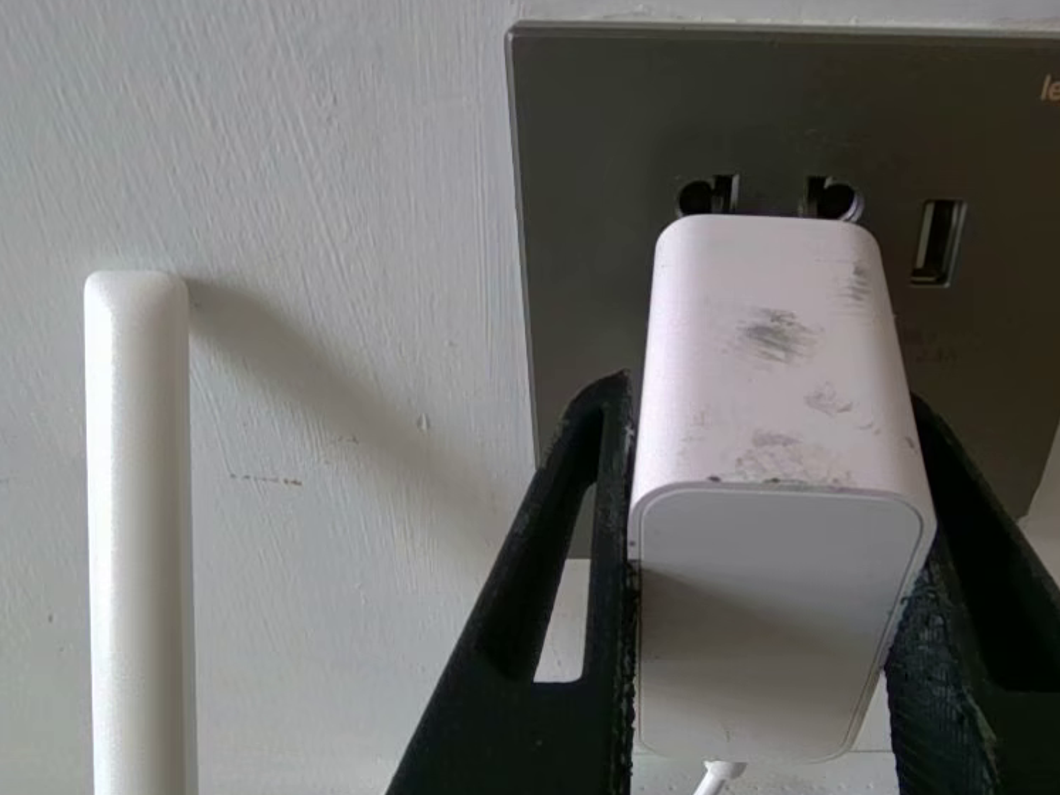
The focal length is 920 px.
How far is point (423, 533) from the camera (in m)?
0.17
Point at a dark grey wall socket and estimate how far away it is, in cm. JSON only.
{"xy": [1036, 293], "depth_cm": 13.9}
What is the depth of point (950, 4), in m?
0.12
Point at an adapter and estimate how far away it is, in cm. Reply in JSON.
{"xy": [774, 480], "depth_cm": 9.0}
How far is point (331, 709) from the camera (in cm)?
20.0
